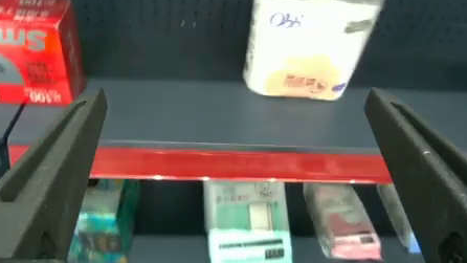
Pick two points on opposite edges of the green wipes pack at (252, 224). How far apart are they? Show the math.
Real size ≈ 17.3 cm
Edges: (207, 229), (287, 221)
Size in the image = √((287 − 207)² + (229 − 221)²) = 80 px
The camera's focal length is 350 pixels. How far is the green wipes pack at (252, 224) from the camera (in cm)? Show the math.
Distance from the camera = focal length × real size / size in the image = 350 × 17.3 / 80 = 75.7 cm
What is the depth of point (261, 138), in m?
0.451
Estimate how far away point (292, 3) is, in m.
0.423
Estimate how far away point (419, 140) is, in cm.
10.2
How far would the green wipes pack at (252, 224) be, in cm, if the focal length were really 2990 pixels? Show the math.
Distance from the camera = focal length × real size / size in the image = 2990 × 17.3 / 80 = 646.6 cm
